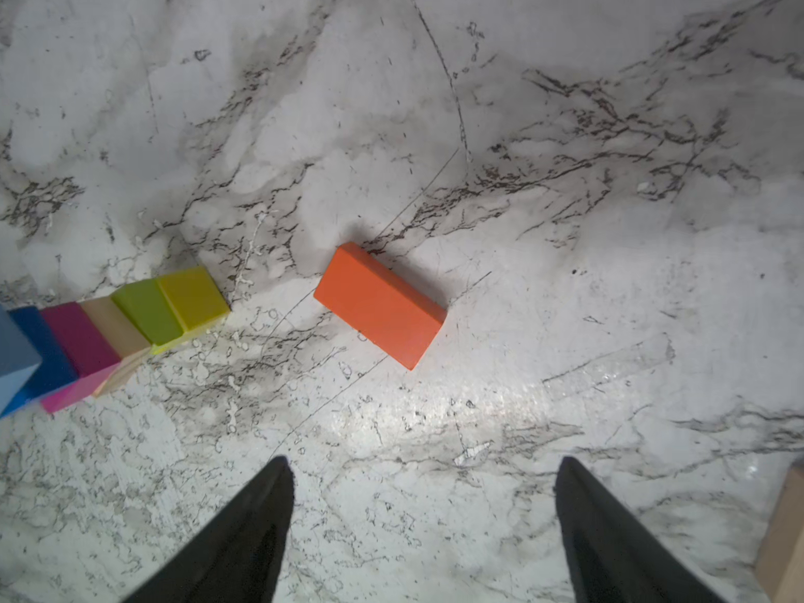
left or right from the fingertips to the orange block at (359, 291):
left
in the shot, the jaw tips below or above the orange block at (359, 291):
below
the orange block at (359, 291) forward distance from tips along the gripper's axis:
84 mm
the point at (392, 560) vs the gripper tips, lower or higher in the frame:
lower
